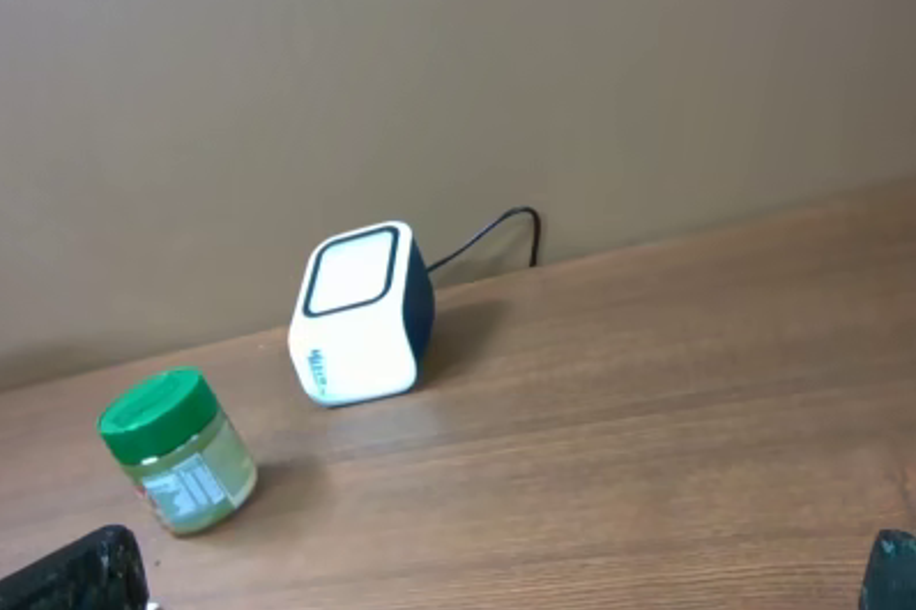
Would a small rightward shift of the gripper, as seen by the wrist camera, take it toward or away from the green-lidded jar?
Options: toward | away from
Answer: away from
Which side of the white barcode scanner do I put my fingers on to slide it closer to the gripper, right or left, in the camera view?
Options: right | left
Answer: left
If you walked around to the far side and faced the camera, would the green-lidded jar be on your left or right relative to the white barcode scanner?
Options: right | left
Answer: right
